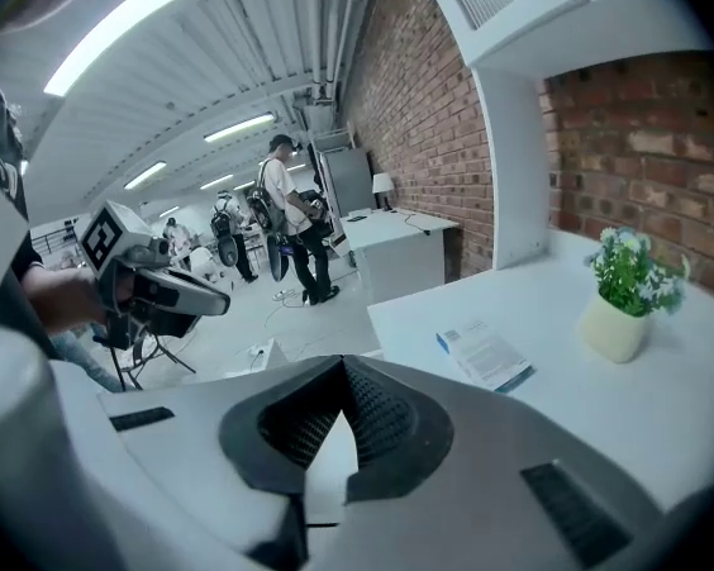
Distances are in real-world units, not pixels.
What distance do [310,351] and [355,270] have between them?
1361 millimetres

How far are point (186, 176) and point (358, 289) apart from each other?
4.697 m

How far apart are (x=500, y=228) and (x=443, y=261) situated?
2.232 feet

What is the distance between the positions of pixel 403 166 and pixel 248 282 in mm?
2986

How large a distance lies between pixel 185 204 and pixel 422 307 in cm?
545.9

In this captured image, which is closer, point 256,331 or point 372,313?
point 372,313

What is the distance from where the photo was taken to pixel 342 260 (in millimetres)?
2985

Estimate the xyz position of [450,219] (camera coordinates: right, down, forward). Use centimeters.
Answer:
(57.6, -39.3, 107.1)

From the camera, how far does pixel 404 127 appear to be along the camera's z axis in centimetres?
112.0

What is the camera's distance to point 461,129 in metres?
0.671

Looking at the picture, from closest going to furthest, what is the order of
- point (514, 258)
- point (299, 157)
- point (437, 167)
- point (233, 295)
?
point (514, 258), point (437, 167), point (233, 295), point (299, 157)

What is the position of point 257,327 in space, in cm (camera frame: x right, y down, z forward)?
(-104.0, 45.9, 186.2)

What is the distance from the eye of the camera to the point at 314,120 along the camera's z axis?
2825 mm

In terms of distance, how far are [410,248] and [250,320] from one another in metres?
1.910

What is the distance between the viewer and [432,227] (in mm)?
984

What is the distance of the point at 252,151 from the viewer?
3.154m

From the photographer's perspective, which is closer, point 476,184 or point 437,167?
point 476,184

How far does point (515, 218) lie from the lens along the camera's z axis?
1.317 ft

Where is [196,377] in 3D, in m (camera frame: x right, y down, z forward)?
(-1.401, 0.869, 1.317)

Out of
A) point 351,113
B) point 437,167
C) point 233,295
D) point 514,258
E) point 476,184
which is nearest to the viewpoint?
point 514,258

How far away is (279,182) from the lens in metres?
1.363

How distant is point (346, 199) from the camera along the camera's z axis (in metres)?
2.278
